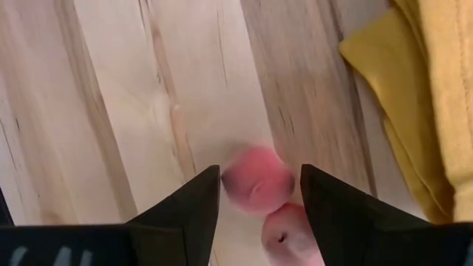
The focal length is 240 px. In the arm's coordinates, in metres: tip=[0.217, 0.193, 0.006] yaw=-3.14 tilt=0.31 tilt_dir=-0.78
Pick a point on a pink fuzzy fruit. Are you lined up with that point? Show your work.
Pink fuzzy fruit: at (256, 178)
Spot straight below the gripper: (265, 172)
Gap right in the image: about -0.004 m
Gap up in the image: about -0.002 m
Image right, in the arm's axes = (cos(yaw), sin(yaw)) = (cos(-3.14), sin(-3.14)) = (-1.000, -0.002)
Image up, in the arm's axes = (-sin(yaw), cos(yaw)) = (0.002, -1.000)
Move = gap right * image right + gap up * image up = -0.004 * (-1.000, -0.002) + (-0.002) * (0.002, -1.000) = (0.004, 0.002) m
New position = tip + move = (0.217, 0.193) + (0.004, 0.002) = (0.221, 0.195) m
Length of the move = sqrt(0.004^2 + 0.002^2) = 0.004 m
Lined up (within 0.02 m)? 0.004 < 0.02, so yes
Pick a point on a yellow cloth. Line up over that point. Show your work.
Yellow cloth: at (385, 51)
Spot straight below the gripper: (265, 172)
Gap right in the image: about 0.048 m
Gap up in the image: about 0.055 m
Image right, in the arm's axes = (cos(yaw), sin(yaw)) = (cos(-3.14), sin(-3.14)) = (-1.000, -0.002)
Image up, in the arm's axes = (-sin(yaw), cos(yaw)) = (0.002, -1.000)
Move = gap right * image right + gap up * image up = 0.048 * (-1.000, -0.002) + 0.055 * (0.002, -1.000) = (-0.048, -0.055) m
New position = tip + move = (0.217, 0.193) + (-0.048, -0.055) = (0.169, 0.138) m
Length of the move = sqrt((-0.048)^2 + (-0.055)^2) = 0.073 m
Lined up before moving (within 0.02 m)? 0.073 >= 0.02, so no
